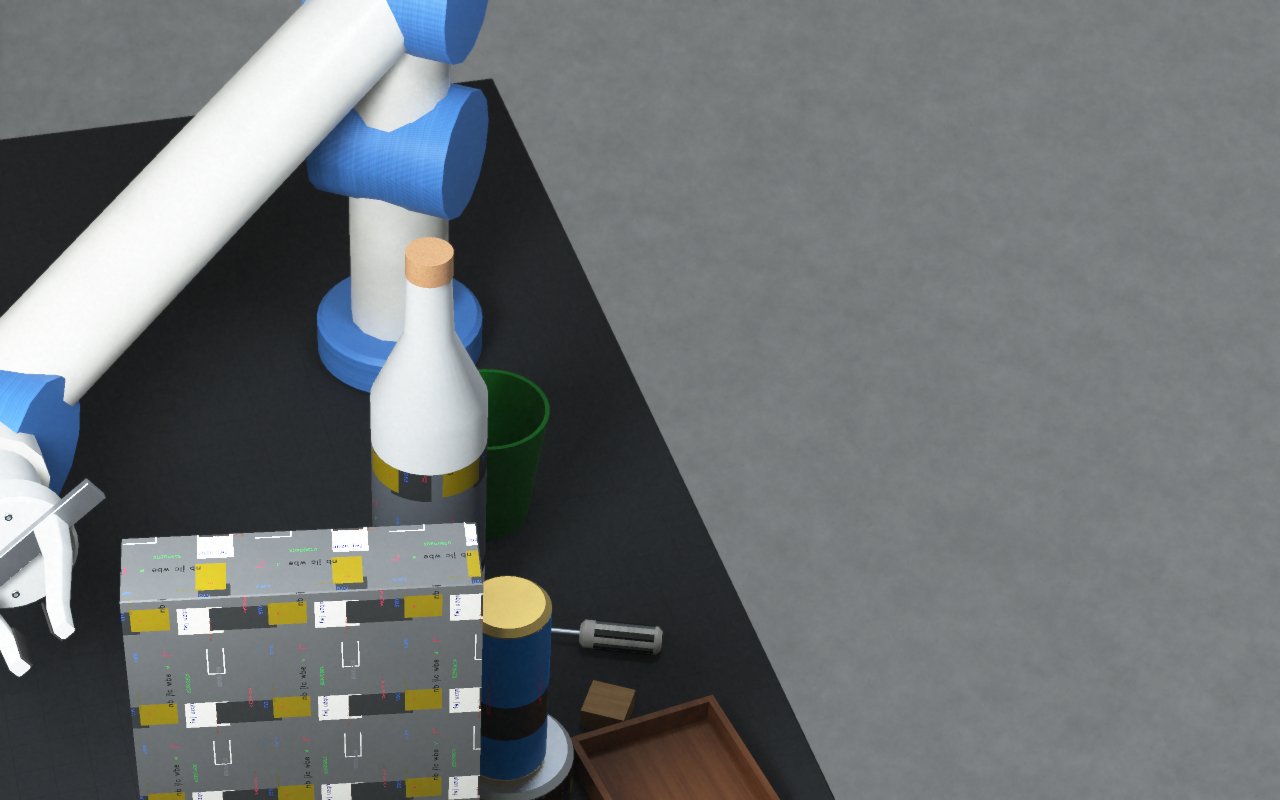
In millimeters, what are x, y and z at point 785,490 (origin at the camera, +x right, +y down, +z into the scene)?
(172, 107, 3111)

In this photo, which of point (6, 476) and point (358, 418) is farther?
point (358, 418)

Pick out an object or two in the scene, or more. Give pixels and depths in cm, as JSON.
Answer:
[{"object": "can", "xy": [514, 677], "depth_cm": 158.1}, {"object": "bottle", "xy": [429, 409], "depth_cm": 166.1}]

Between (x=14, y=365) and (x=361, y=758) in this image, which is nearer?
(x=361, y=758)

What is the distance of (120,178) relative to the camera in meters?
2.176

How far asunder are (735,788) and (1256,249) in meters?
2.045

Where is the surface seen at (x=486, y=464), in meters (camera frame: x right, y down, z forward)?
(-0.101, 0.042, 1.728)

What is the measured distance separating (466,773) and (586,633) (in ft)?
0.880

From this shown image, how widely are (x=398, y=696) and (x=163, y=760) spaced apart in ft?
0.455

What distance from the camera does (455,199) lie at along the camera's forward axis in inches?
74.51

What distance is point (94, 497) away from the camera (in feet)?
5.130

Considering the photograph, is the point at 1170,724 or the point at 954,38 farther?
the point at 954,38

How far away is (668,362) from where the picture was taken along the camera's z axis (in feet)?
10.774

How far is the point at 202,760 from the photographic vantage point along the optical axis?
148.5cm

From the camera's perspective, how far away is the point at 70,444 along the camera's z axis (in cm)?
171.1

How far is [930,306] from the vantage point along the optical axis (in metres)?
3.400

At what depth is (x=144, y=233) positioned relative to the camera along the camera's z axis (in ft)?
5.586

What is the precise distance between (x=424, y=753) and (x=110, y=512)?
18.02 inches
